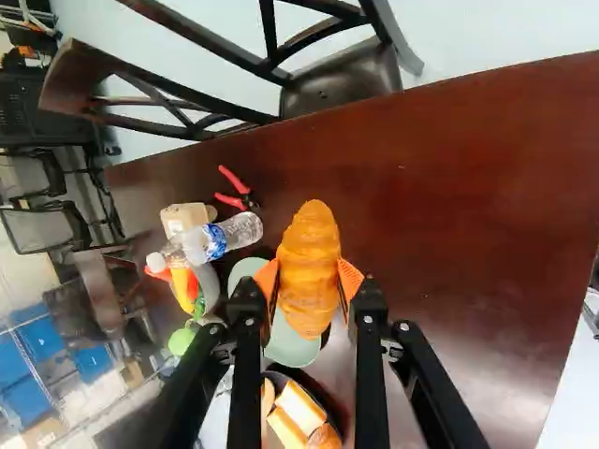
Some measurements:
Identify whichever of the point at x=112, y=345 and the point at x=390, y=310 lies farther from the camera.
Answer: point at x=112, y=345
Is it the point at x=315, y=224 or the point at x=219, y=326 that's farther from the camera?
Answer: point at x=315, y=224
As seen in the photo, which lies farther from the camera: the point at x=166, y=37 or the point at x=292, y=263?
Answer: point at x=166, y=37
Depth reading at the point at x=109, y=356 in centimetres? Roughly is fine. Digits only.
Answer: 273
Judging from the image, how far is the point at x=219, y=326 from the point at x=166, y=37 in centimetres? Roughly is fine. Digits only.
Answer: 210
